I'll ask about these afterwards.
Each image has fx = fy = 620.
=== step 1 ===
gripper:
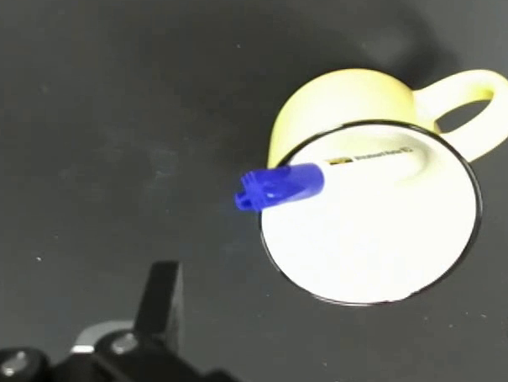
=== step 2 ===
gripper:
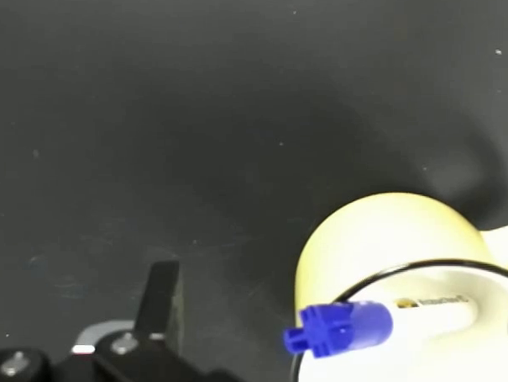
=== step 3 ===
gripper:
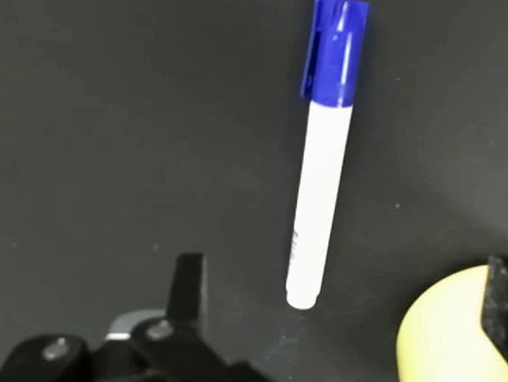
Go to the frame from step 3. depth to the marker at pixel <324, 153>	24.0 centimetres
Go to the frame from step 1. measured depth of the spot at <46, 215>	37.7 centimetres
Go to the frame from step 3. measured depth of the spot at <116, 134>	25.6 centimetres
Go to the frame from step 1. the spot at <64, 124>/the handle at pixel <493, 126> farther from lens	the spot at <64, 124>
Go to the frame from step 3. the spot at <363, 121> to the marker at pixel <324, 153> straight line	2.1 centimetres
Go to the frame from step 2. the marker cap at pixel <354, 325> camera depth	18.0 centimetres
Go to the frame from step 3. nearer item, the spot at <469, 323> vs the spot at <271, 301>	the spot at <469, 323>
